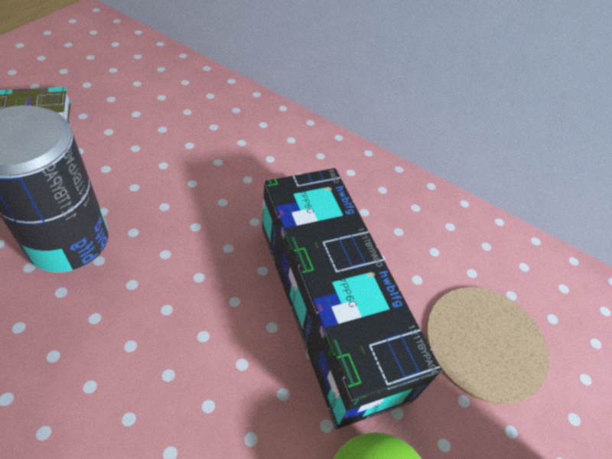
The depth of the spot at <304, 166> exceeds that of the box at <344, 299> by 167 mm.
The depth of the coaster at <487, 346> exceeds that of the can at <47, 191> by 68 mm.
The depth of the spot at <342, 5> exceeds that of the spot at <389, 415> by 95 mm.
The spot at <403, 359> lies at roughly 304 mm from the camera.
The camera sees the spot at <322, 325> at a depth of 313 mm.
